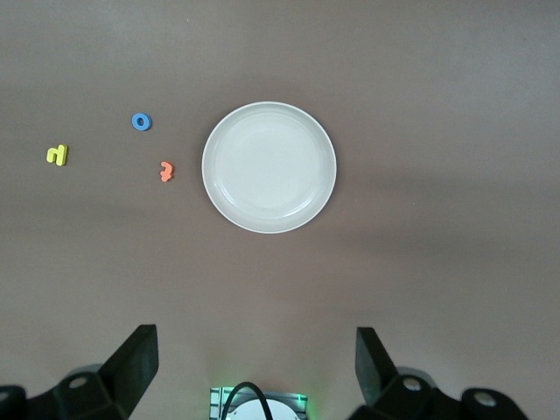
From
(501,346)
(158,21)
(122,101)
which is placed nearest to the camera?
(158,21)

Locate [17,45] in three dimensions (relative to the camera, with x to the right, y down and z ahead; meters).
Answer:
(-0.370, -0.231, 0.469)

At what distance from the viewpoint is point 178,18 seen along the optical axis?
1.495 ft

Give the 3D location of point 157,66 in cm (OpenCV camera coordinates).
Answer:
(-17.6, -20.6, 47.6)

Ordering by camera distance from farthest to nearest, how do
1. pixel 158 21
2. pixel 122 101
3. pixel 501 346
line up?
pixel 501 346, pixel 122 101, pixel 158 21

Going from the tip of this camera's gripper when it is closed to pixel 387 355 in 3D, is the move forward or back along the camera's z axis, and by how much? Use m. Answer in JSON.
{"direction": "back", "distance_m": 0.041}

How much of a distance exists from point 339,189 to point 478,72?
0.835 feet

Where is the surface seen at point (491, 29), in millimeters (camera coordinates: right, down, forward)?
(285, -248, 456)

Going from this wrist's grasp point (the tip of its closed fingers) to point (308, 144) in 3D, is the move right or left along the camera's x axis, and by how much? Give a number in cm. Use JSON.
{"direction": "right", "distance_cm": 5.0}

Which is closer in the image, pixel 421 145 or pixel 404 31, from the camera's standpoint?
pixel 404 31

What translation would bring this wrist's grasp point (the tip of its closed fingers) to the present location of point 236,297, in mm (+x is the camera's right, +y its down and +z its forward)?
(-70, 93, 440)

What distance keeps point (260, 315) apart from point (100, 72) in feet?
1.53

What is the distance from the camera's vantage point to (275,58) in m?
0.47

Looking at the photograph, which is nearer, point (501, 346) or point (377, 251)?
point (377, 251)

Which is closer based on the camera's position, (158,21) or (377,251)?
(158,21)

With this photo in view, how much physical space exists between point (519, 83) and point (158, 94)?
1.699 feet

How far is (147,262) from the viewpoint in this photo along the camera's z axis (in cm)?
58.3

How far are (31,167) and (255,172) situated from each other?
352 mm

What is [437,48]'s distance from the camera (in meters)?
0.47

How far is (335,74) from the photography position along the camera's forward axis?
0.48m

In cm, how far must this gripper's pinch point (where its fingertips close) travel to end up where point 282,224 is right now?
37.9

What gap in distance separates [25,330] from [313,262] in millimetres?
558

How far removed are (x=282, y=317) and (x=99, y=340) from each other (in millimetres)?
354

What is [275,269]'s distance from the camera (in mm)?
584

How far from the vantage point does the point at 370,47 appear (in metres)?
0.47

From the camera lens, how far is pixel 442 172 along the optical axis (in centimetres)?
52.4

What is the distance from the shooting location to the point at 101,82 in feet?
1.59
